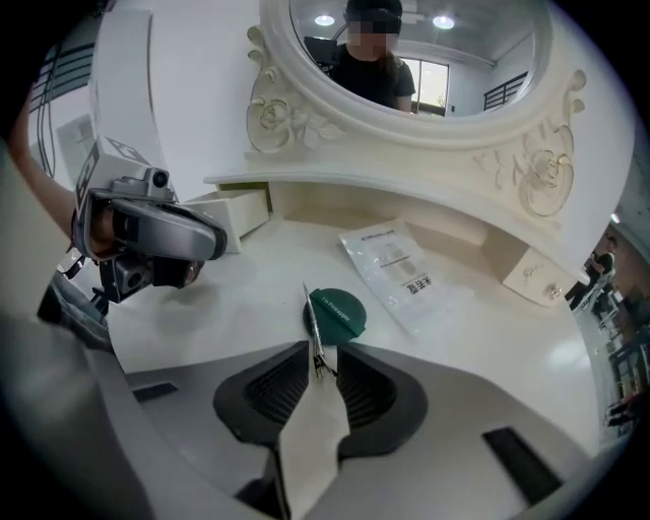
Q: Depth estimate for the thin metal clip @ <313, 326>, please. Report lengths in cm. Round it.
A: About 12 centimeters.
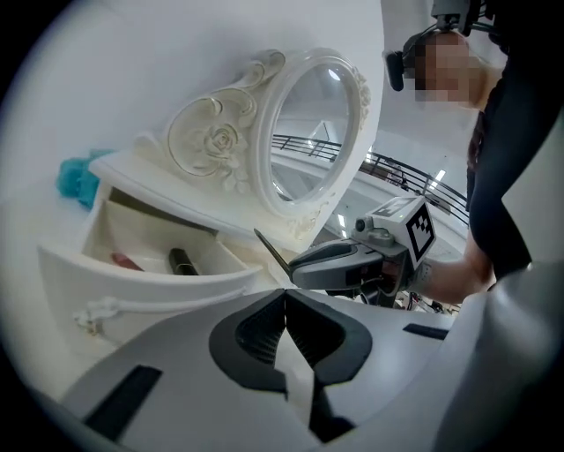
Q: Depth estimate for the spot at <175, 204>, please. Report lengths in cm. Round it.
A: About 10 centimeters.
